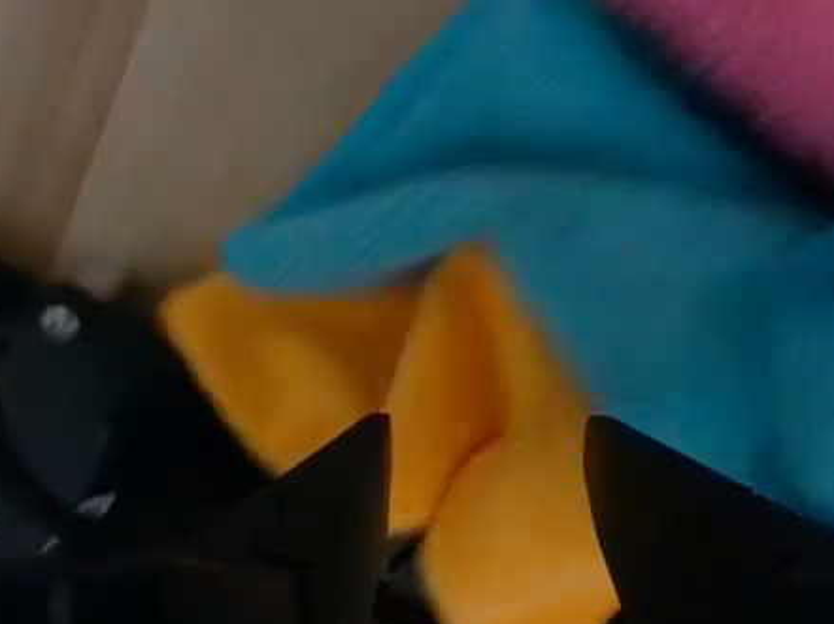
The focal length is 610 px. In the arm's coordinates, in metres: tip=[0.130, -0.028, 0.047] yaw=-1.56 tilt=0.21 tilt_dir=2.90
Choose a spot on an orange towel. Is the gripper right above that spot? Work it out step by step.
Orange towel: at (478, 453)
Where the gripper would land: (499, 388)
Error right in the image ≈ -0.004 m
Error up in the image ≈ -0.016 m
Image right, in the arm's axes = (cos(yaw), sin(yaw)) = (cos(-1.56), sin(-1.56)) = (0.011, -1.000)
Image up, in the arm's axes = (-sin(yaw), cos(yaw)) = (1.000, 0.011)
Move = error right × image right + error up × image up = -0.004 × (0.011, -1.000) + (-0.016) × (1.000, 0.011) = (-0.016, 0.004) m
Target = tip + move = (0.130, -0.028) + (-0.016, 0.004) = (0.114, -0.024) m
Distance to move = √((-0.016)² + 0.004²) = 0.016 m
Lined up (within 0.02 m)? 0.016 < 0.02, so yes
